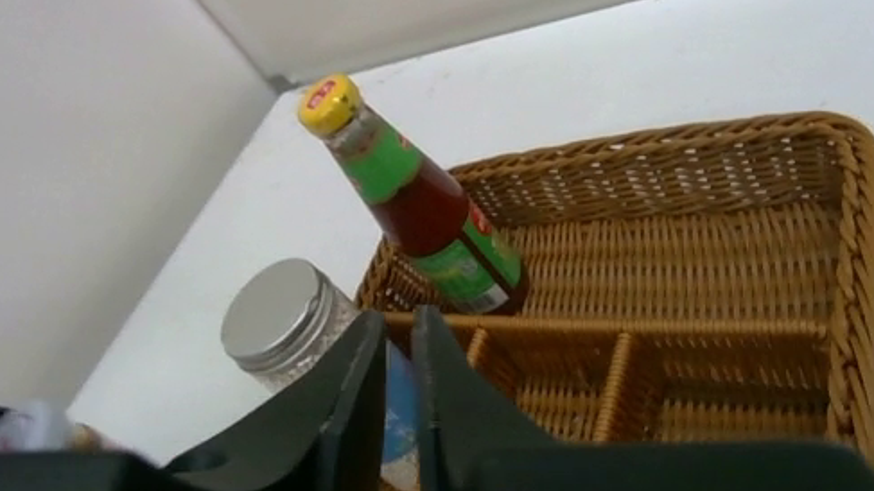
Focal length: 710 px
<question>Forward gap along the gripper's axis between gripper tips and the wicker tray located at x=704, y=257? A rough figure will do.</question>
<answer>16 cm</answer>
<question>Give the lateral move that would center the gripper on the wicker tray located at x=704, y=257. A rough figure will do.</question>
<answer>right by 16 cm</answer>
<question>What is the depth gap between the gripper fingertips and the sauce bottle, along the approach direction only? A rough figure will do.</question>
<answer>18 cm</answer>
